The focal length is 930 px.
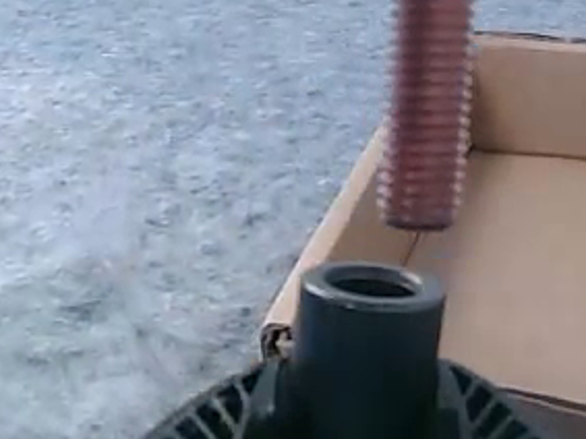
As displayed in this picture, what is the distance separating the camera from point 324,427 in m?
0.114

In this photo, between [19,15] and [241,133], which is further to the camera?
[19,15]

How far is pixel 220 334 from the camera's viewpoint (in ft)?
0.804

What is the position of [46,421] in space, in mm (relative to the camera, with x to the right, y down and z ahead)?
(-56, 46, 225)

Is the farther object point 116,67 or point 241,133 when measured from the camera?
point 116,67

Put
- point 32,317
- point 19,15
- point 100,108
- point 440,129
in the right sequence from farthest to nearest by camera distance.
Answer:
1. point 19,15
2. point 100,108
3. point 32,317
4. point 440,129

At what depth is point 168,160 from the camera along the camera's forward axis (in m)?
0.329

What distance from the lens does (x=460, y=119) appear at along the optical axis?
0.102 m

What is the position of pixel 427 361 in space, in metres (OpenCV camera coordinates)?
(0.016, 0.017, 0.113)

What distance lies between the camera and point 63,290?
0.882 ft

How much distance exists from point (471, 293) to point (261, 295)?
0.187ft

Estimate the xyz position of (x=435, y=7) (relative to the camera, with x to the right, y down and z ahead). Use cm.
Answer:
(1.5, -2.3, 9.9)

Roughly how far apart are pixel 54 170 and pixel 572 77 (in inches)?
6.95

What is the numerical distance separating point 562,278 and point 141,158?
15.4cm

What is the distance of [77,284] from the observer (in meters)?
0.270

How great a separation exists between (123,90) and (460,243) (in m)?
0.174

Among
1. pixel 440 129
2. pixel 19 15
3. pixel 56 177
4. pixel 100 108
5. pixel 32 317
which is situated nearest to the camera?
pixel 440 129

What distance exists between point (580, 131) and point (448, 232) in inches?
2.41

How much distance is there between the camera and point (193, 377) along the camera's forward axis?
0.231 metres

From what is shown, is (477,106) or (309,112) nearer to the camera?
(477,106)

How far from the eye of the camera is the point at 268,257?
0.894ft

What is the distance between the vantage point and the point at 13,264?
0.283 m
